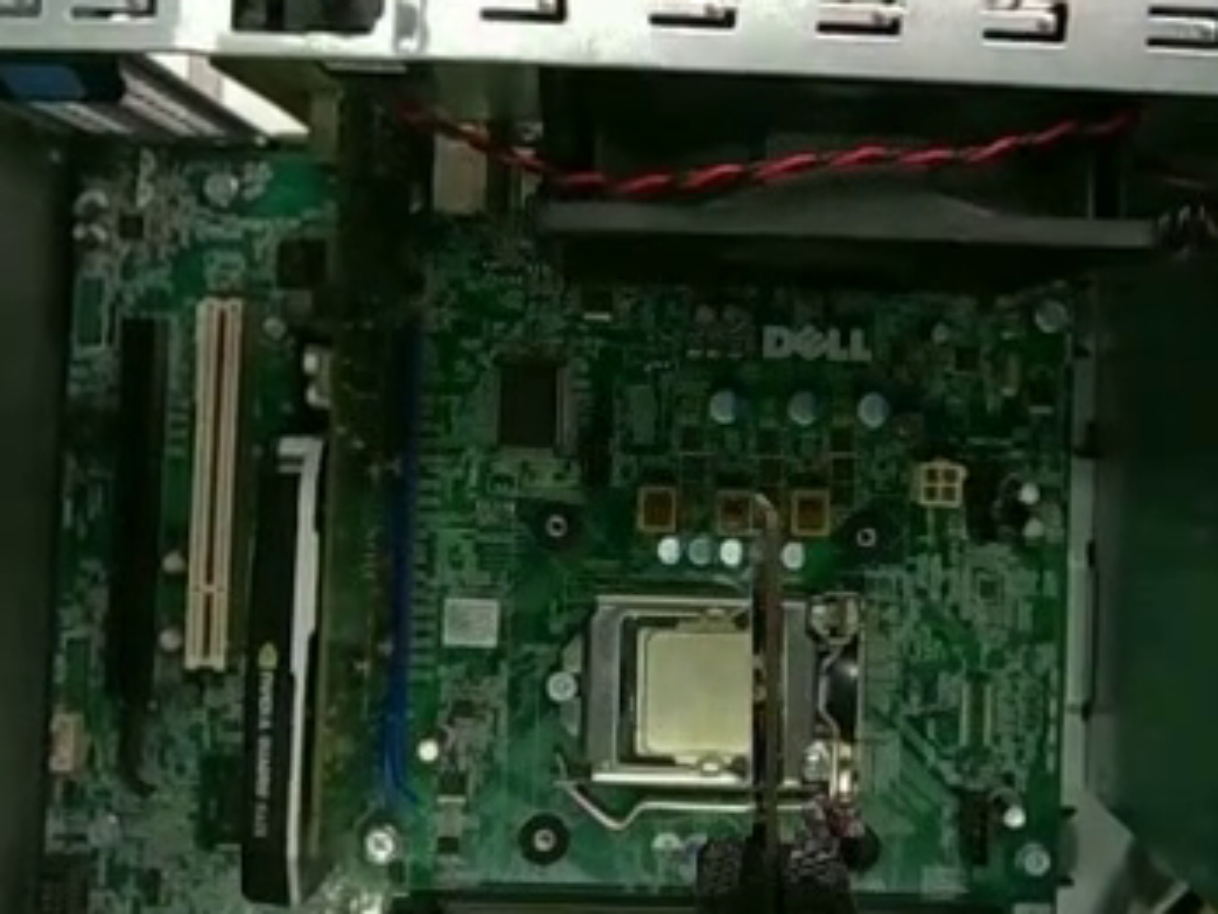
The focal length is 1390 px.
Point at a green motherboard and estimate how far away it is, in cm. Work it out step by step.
Location: (523, 474)
Opposite edges: (57, 627), (1062, 648)
Size in the image = √((1062 − 57)² + (648 − 627)²) = 1005 px
Real size ≈ 24.2 cm
Distance from the camera = focal length × real size / size in the image = 1390 × 24.2 / 1005 = 33.5 cm
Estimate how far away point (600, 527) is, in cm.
33.5
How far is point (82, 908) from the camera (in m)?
0.322
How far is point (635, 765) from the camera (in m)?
0.327
